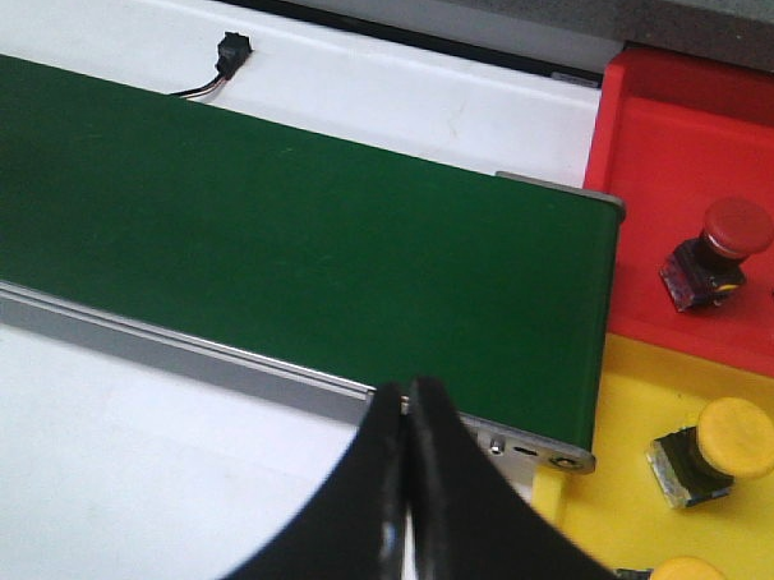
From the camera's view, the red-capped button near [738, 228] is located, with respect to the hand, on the right.
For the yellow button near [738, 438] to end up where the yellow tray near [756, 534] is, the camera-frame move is 35 mm to the right, 65 mm down and 48 mm forward.
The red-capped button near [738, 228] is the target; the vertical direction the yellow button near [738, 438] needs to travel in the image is up.
